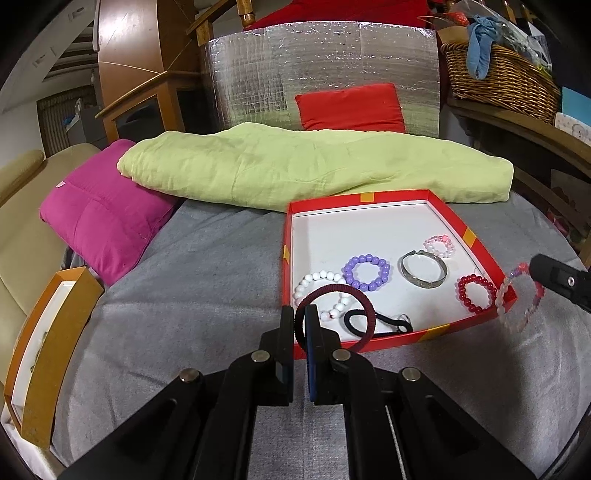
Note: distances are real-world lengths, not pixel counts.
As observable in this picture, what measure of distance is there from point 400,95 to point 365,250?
0.842m

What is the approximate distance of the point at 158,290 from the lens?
11.46 inches

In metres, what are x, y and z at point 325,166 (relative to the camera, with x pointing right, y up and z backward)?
(0.055, 0.157, -0.384)

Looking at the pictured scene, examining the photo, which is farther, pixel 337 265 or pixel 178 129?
pixel 178 129

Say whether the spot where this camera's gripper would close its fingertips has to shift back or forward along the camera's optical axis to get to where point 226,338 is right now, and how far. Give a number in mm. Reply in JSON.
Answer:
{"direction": "forward", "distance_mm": 94}

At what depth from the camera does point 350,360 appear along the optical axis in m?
0.076

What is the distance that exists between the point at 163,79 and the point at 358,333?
37.80 inches

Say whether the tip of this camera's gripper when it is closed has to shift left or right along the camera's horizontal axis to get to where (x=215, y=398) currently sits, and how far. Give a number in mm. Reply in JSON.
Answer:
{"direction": "left", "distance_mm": 28}

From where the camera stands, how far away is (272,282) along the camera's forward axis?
0.283m

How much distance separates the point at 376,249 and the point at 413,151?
0.940ft

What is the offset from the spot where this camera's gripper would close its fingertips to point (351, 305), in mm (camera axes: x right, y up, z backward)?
(60, -20, -101)

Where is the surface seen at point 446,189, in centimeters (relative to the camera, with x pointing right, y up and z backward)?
(29.1, 12.4, -35.4)

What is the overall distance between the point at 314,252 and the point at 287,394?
24.9 cm

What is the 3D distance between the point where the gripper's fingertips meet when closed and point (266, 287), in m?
0.153

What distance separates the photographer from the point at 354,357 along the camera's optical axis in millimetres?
78

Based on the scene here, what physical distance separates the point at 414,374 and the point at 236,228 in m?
0.366

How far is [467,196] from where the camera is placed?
1.171 ft

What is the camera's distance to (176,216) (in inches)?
17.18

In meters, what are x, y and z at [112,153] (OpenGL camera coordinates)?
(-0.500, 0.276, -0.424)

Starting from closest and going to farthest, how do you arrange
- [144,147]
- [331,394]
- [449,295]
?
1. [331,394]
2. [449,295]
3. [144,147]

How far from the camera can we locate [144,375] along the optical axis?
188 millimetres

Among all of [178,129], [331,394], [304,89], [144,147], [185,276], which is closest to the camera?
[331,394]

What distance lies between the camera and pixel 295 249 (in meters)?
0.322

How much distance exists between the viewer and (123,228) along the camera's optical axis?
355 mm

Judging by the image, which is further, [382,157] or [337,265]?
[382,157]

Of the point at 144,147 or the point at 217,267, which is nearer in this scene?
the point at 217,267

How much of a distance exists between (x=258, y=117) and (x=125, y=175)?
26.50 inches
